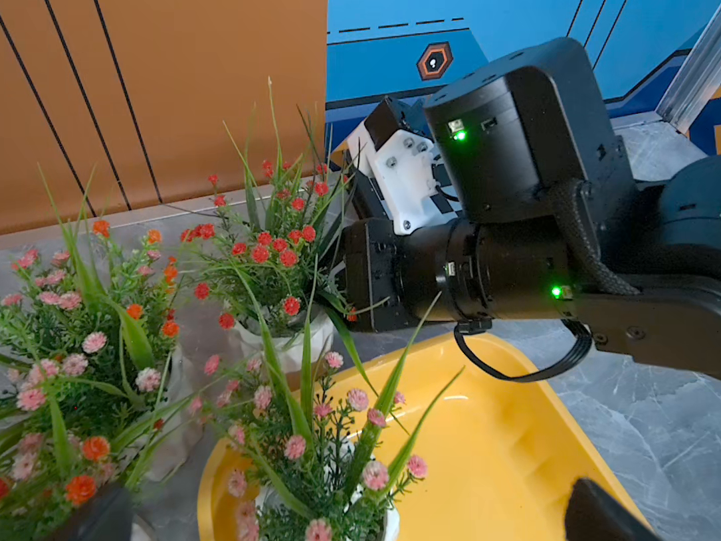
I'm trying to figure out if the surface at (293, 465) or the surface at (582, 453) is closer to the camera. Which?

the surface at (293, 465)

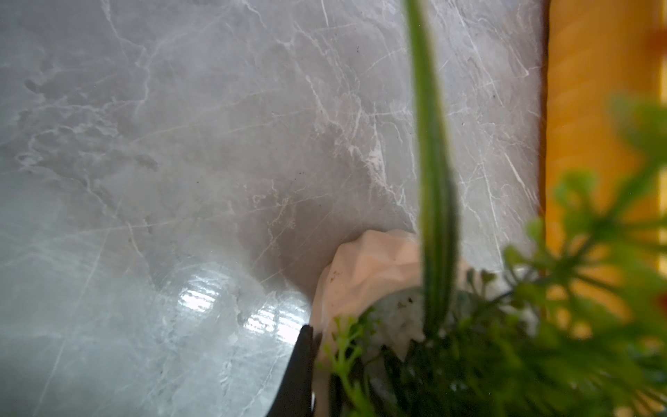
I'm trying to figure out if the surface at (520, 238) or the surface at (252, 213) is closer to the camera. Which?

the surface at (252, 213)

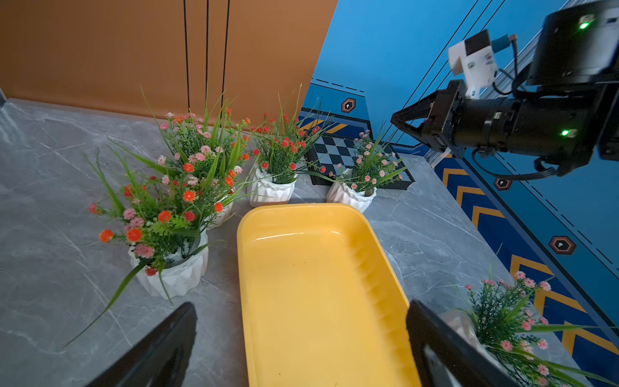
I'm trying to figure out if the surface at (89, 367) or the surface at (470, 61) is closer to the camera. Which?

the surface at (89, 367)

